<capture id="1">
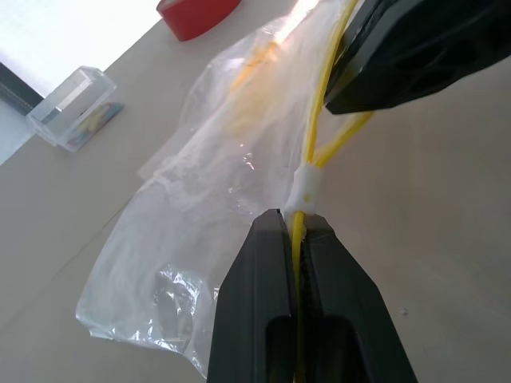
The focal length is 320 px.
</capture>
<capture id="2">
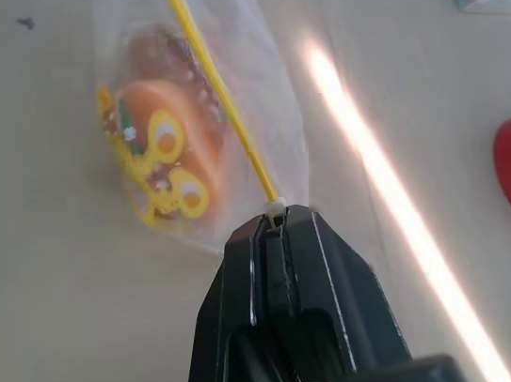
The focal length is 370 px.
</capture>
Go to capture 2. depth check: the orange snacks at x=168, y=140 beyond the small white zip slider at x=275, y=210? Yes.
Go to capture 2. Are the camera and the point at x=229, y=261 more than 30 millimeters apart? Yes.
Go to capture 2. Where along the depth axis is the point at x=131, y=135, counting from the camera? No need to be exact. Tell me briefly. Approximately 164 millimeters.
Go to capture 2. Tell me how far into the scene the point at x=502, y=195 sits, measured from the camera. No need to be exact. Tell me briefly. Looks like 374 millimeters.
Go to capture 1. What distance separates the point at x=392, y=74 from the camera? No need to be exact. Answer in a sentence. It's 83 millimeters away.
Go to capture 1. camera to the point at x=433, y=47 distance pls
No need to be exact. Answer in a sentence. The depth is 74 millimeters.
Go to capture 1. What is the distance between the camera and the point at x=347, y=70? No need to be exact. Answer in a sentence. That's 91 millimeters.
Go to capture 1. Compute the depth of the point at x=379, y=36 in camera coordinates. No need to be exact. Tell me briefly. Approximately 79 millimeters.
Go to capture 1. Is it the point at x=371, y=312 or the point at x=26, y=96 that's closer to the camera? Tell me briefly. Looks like the point at x=371, y=312.
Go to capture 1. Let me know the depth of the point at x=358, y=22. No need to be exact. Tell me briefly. Approximately 92 millimeters.
